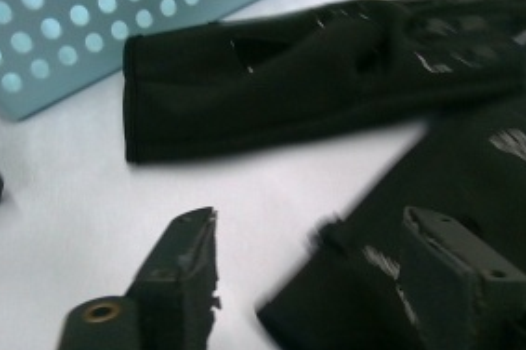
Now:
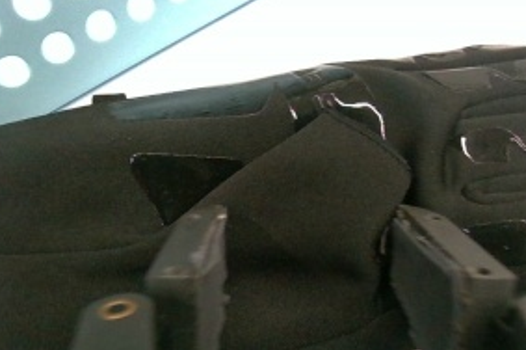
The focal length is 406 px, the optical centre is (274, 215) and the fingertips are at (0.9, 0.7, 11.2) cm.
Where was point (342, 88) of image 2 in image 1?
[348, 9]
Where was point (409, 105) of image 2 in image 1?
[388, 12]
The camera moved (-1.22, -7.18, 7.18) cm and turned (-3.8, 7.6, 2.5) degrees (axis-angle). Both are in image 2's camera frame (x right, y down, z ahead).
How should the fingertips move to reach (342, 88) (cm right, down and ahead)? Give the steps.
Match in image 1: (348, 9)
Lens distortion: small
Corrected for the turn = (348, 9) rotated by (3.8, -7.6, -2.5) degrees = (285, -25)
Disparity in y = -25 - 88 = -113 px
Pixels from centre = -25 - 215 = -240 px
Depth = (focal length * move down - pixels from centre * move ahead) / disparity = (406 * (-7.18) - (-240) * 7.18) / (-113) = (-2915.08 - (-1723.2)) / (-113) = -1191.88 / (-113) = 10.5 cm
Right of the camera = (x - centre x) * depth / focal length = (342 - 274) * 10.5 / 406 = 1.8 cm
Down from the camera = (y - centre y) * depth / focal length = (88 - 215) * 10.5 / 406 = -3.3 cm
From the fingertips = (right, down, depth) - fingertips = (1.8, -3.3, 10.5) - (0.9, 0.7, 11.2) = (0.9, -4.0, -0.7) cm
If I closed now, would that point be between the fingertips? no
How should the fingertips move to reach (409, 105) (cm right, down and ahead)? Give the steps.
Match in image 1: (388, 12)
Lens distortion: small
Corrected for the turn = (388, 12) rotated by (3.8, -7.6, -2.5) degrees = (325, -21)
Disparity in y = -21 - 105 = -126 px
Pixels from centre = -21 - 215 = -236 px
Depth = (focal length * move down - pixels from centre * move ahead) / disparity = (406 * (-7.18) - (-236) * 7.18) / (-126) = (-2915.08 - (-1694.48)) / (-126) = -1220.6 / (-126) = 9.7 cm
Right of the camera = (x - centre x) * depth / focal length = (409 - 274) * 9.7 / 406 = 3.2 cm
Down from the camera = (y - centre y) * depth / focal length = (105 - 215) * 9.7 / 406 = -2.6 cm
From the fingertips = (right, down, depth) - fingertips = (3.2, -2.6, 9.7) - (0.9, 0.7, 11.2) = (2.3, -3.3, -1.5) cm
If I closed now, would that point be between the fingertips? no
